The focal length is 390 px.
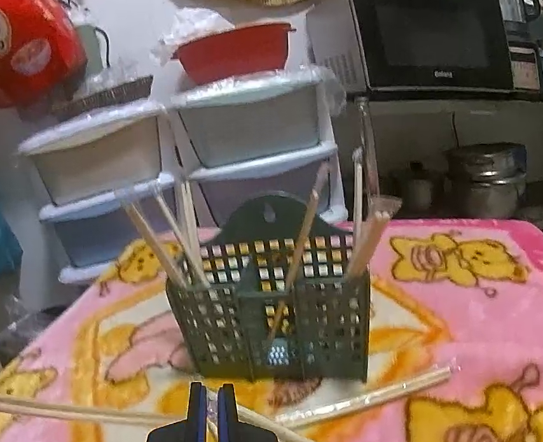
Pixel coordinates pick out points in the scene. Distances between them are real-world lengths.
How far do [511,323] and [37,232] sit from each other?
1.24m

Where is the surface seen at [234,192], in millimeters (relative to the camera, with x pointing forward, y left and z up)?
(869, 80, 63)

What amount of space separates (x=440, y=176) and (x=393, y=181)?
15.8cm

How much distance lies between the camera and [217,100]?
75.9 cm

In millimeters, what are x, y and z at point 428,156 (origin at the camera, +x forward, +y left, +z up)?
(1265, -543, 239)

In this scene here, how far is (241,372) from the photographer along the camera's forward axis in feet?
1.17

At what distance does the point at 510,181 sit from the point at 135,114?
0.95 metres

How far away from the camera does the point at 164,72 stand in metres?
1.03

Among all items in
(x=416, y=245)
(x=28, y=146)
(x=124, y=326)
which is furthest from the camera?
(x=28, y=146)

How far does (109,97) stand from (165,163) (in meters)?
0.20

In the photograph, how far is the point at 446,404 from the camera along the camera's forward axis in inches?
11.20

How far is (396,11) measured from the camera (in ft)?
2.52

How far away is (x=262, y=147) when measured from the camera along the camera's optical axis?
0.83 metres

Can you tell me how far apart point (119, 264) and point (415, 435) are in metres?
0.59

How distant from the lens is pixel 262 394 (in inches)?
12.98

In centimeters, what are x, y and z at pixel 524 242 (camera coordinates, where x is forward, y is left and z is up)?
(55.9, -42.9, -1.1)

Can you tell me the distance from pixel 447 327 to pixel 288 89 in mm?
565

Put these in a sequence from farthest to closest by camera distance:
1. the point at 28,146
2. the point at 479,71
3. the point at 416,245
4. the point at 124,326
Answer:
the point at 479,71, the point at 28,146, the point at 416,245, the point at 124,326

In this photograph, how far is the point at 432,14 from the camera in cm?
76.4

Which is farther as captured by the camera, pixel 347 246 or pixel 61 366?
pixel 61 366

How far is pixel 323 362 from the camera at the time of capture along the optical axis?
1.104 ft

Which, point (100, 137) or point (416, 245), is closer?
point (416, 245)
